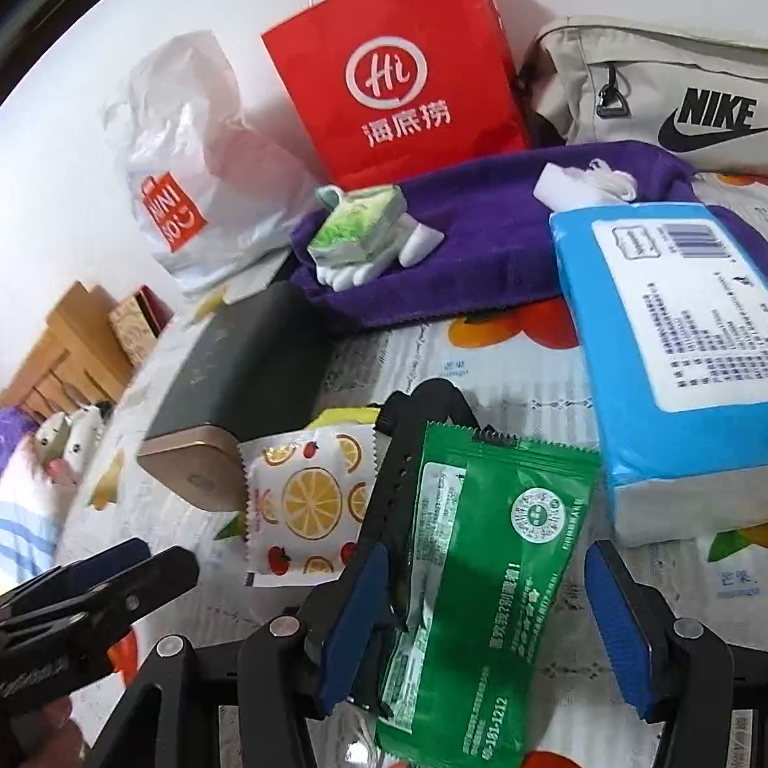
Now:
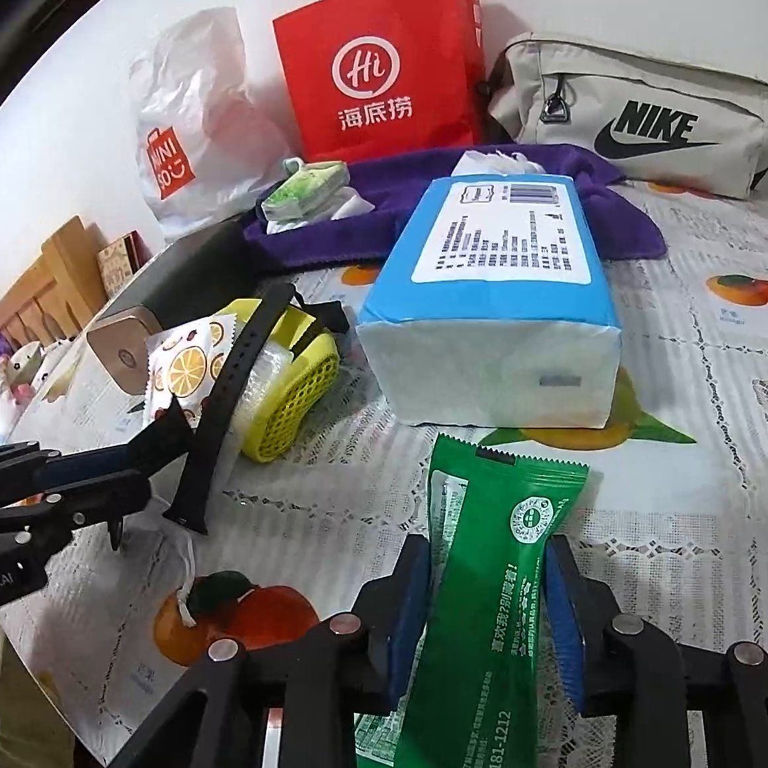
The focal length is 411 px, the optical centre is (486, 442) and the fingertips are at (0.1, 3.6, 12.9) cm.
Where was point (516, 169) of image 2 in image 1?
[625, 188]
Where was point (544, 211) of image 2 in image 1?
[729, 273]
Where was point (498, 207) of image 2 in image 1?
[676, 266]
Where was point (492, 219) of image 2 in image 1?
[685, 290]
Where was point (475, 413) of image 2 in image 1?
[698, 526]
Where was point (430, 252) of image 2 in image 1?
[653, 354]
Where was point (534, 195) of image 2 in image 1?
[700, 244]
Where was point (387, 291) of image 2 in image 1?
[630, 424]
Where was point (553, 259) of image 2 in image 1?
out of view
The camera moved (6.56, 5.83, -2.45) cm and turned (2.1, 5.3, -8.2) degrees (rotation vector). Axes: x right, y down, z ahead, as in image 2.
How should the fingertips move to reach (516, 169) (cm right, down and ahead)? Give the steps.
Match in image 1: (625, 188)
Lens distortion: too large to triangulate
Depth ~ 24.2 cm
Right of the camera ~ 2.1 cm
Down from the camera ~ -19.2 cm
Offset = (right, down, depth) - fingertips = (2.1, -19.2, 24.2) - (0.1, 3.6, 12.9) = (2.0, -22.8, 11.3) cm
Is that point where the fingertips would close? no
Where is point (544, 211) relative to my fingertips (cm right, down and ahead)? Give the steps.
Match in image 1: (729, 273)
Lens distortion: too large to triangulate
Depth ~ 16.8 cm
Right of the camera ~ 2.7 cm
Down from the camera ~ -10.7 cm
Offset = (right, down, depth) - fingertips = (2.7, -10.7, 16.8) - (0.1, 3.6, 12.9) = (2.6, -14.3, 3.9) cm
Is that point where the fingertips would close? no
